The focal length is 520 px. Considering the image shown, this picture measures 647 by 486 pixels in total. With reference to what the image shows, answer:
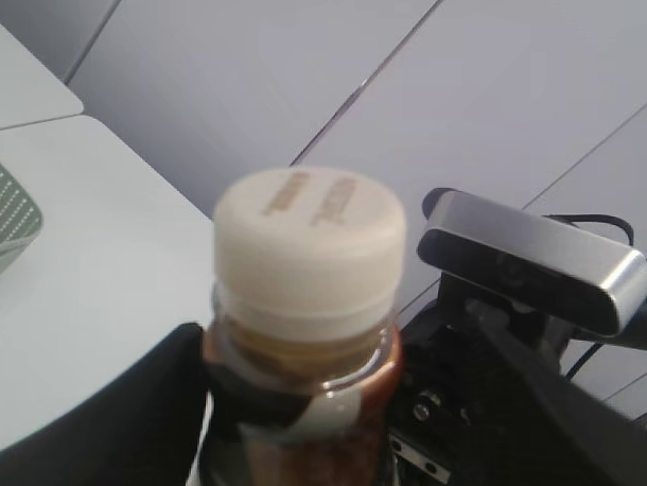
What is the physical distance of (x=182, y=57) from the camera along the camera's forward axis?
0.90 metres

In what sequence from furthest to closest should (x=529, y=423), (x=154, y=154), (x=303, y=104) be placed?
(x=154, y=154) > (x=303, y=104) > (x=529, y=423)

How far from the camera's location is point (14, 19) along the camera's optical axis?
94.2cm

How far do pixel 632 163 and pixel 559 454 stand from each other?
88.4 cm

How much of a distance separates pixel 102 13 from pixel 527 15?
0.70m

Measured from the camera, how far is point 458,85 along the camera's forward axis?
0.82 metres

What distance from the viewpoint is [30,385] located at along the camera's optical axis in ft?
1.52

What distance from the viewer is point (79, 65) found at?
3.093ft

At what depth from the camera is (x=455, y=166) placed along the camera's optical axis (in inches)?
34.45

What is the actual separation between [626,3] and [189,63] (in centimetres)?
68.8

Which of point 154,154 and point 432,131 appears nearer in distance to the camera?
point 432,131

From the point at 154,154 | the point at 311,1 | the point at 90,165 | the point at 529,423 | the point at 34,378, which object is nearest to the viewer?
the point at 529,423

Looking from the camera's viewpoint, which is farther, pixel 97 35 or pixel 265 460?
pixel 97 35

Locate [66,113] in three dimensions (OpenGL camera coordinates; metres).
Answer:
(-0.379, 0.192, -0.770)

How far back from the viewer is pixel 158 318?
619 millimetres

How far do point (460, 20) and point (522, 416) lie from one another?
80.9cm

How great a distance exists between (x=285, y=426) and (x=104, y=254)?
594mm

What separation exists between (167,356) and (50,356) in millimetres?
459

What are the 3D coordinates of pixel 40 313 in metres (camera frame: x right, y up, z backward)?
(-0.274, -0.068, -0.516)

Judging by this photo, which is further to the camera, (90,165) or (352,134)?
(352,134)

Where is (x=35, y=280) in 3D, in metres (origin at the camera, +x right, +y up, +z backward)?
(-0.292, -0.038, -0.538)

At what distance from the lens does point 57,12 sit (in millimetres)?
922

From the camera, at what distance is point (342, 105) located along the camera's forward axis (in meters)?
0.87
